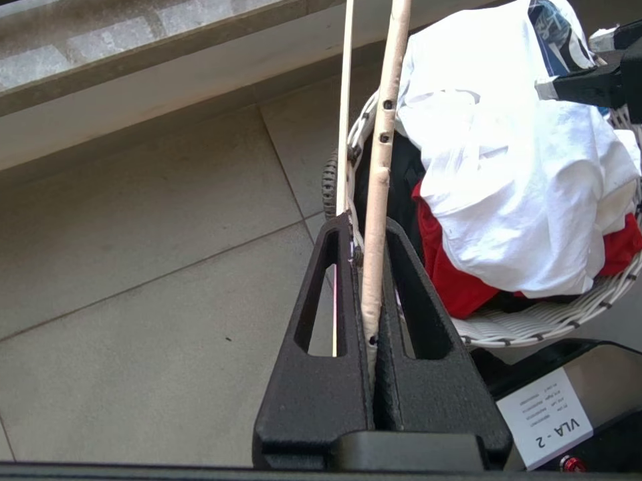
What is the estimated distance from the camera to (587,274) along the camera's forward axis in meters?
0.44

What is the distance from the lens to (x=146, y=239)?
76.3 cm

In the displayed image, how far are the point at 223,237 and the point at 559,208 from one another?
55.0cm

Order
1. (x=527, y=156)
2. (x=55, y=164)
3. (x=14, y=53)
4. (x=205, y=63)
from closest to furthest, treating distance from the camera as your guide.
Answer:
(x=527, y=156) < (x=14, y=53) < (x=205, y=63) < (x=55, y=164)

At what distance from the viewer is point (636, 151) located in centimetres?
38.9

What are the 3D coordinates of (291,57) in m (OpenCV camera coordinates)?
(-0.047, -0.296, 0.709)

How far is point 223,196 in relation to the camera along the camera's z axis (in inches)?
30.84

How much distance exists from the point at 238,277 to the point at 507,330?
1.486 feet

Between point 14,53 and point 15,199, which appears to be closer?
point 14,53

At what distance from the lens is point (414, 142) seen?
1.507ft

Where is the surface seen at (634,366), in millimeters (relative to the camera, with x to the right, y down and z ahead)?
(405, 163, 559)

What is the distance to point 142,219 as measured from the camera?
30.15 inches

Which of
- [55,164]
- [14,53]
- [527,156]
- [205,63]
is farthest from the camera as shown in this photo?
[55,164]

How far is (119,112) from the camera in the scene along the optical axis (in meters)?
0.67

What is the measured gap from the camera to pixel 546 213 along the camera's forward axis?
389mm

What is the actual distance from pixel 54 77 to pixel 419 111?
425 millimetres

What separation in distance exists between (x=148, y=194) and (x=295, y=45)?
35.5cm

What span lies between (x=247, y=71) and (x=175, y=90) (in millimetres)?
116

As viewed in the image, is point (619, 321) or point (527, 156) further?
point (619, 321)

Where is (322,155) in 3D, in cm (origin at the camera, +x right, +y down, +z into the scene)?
(0.3, -15.6, 80.9)

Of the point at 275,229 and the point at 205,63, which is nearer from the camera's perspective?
the point at 205,63

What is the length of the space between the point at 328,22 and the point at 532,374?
1.849ft

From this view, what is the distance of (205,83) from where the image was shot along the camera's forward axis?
68.7 cm
